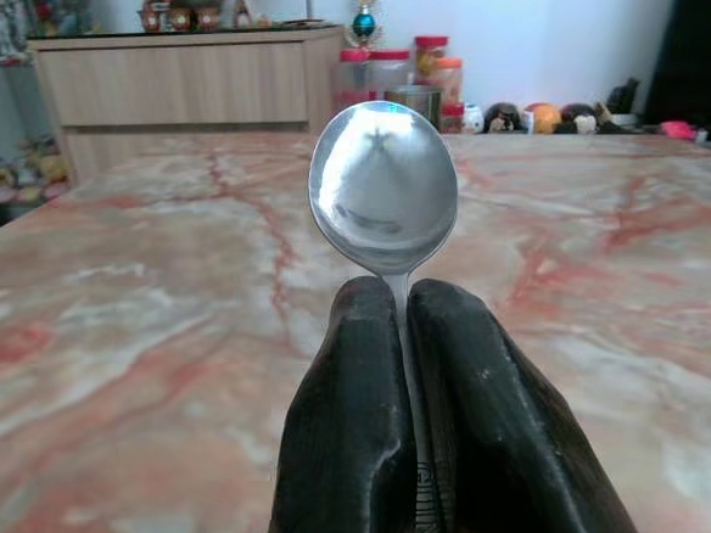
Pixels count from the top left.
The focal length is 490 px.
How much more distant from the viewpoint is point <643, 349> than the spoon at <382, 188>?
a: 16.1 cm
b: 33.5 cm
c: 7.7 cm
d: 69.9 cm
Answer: a
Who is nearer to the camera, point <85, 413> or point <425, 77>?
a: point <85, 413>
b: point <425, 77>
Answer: a
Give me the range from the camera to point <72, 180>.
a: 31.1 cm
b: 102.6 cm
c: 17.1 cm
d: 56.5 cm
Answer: b
